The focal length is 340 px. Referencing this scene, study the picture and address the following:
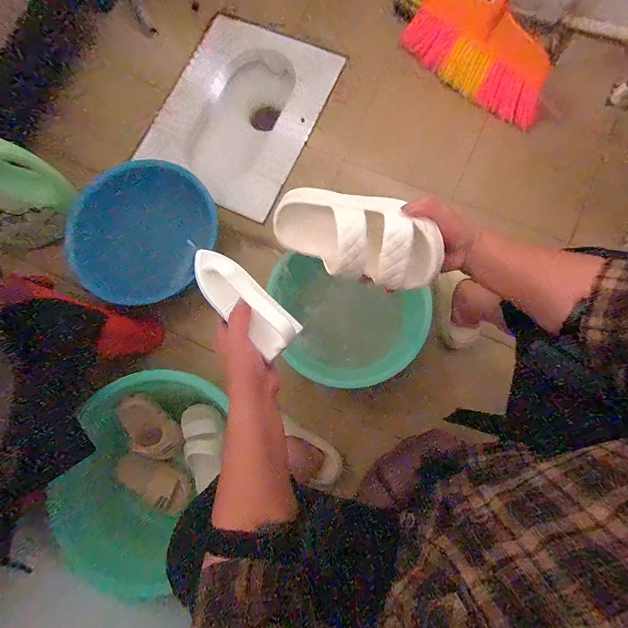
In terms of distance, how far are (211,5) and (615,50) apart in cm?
107.5

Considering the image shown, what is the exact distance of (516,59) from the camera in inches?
32.48

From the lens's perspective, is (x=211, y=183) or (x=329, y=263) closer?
(x=329, y=263)

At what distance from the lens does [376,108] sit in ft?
3.040

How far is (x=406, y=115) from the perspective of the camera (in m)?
0.926

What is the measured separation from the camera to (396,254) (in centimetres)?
35.7

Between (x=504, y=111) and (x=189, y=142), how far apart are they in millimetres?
862

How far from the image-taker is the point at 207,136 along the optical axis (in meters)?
1.033

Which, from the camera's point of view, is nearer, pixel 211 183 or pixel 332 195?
pixel 332 195

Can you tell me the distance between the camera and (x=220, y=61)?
3.333 ft

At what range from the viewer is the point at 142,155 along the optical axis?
921 mm

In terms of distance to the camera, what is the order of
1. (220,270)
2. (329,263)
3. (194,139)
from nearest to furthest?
(220,270), (329,263), (194,139)

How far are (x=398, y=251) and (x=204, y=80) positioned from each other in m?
0.998

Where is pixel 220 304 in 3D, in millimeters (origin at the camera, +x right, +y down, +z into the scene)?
(-99, -10, 357)

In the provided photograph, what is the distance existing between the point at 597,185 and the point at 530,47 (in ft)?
1.187

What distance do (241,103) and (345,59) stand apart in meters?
0.344

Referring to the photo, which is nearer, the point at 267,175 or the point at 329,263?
the point at 329,263

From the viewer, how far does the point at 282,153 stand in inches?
36.05

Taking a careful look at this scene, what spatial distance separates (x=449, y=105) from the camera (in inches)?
35.42

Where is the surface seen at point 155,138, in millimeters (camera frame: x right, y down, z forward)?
(-443, -490, 938)

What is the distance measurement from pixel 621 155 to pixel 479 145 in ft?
0.980

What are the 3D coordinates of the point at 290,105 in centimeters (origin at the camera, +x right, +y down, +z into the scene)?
(-6.6, -58.6, 94.5)

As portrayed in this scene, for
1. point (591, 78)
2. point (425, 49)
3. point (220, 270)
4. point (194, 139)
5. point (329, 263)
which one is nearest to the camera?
point (220, 270)
